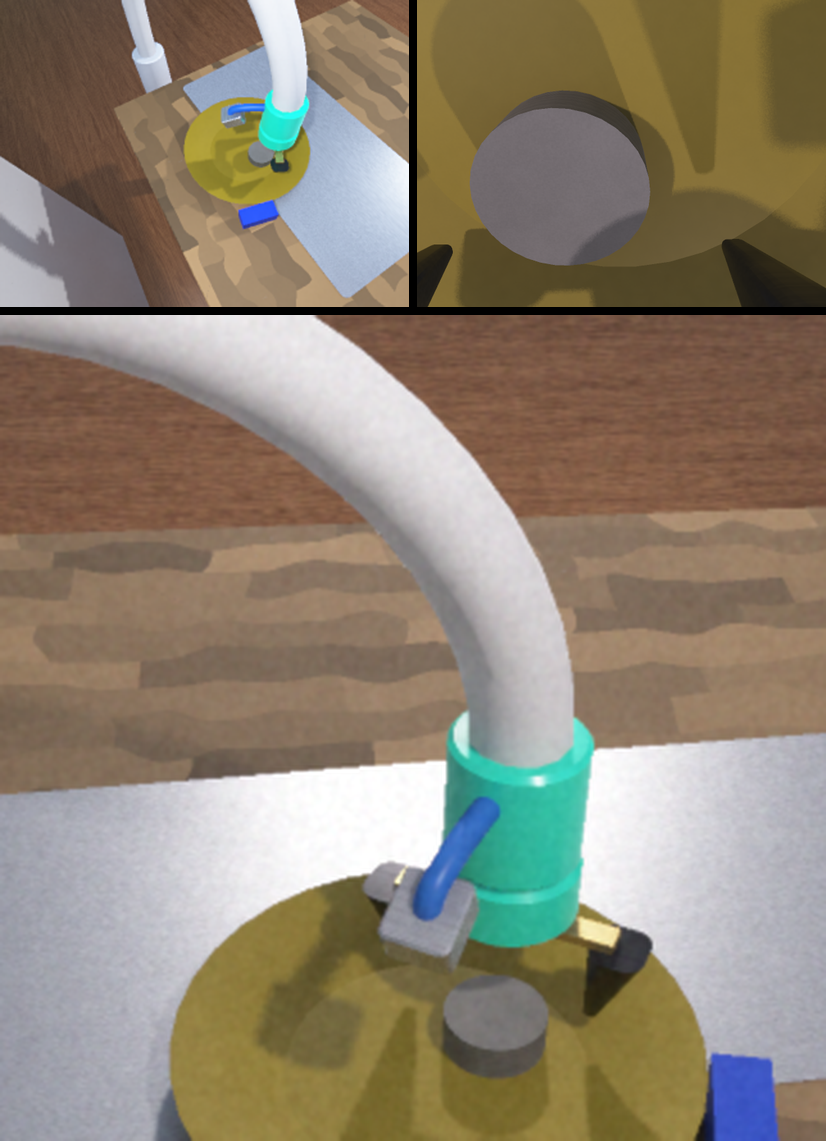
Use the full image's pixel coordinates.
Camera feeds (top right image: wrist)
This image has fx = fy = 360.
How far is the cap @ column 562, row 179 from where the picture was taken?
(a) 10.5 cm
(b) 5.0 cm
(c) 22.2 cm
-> a
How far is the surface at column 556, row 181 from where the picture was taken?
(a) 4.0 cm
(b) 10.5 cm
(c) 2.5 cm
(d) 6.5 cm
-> b
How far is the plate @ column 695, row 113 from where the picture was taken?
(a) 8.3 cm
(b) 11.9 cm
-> b
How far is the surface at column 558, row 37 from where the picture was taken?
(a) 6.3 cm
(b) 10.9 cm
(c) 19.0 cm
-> b
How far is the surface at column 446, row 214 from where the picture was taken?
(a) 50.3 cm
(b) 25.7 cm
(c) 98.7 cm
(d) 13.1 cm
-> d
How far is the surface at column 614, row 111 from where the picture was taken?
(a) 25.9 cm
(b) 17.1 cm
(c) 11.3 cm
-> c
